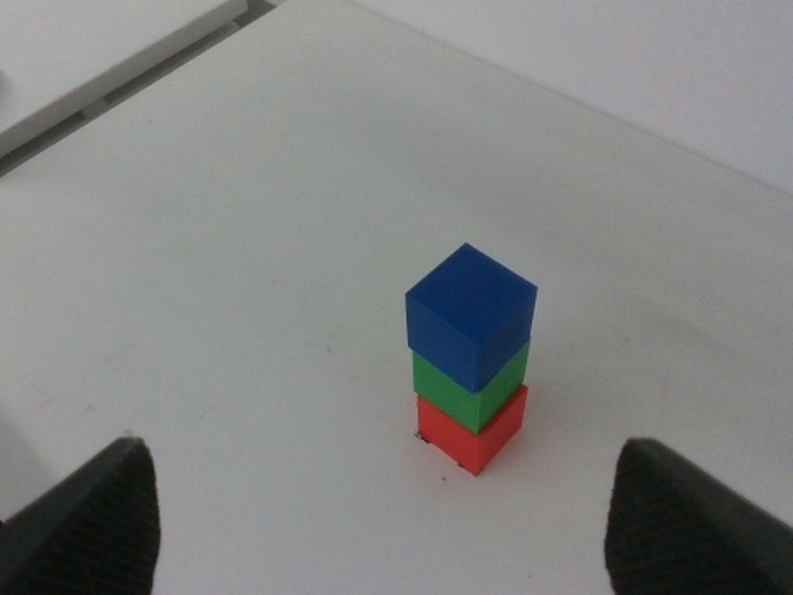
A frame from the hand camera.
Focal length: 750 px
Question: Tell me the width of the blue cube located at (471, 299) in the real world.
Answer: Approx. 6.7 cm.

Question: Where along the depth axis is the blue cube located at (471, 299), counting from the camera?
Answer: Approx. 39.1 cm.

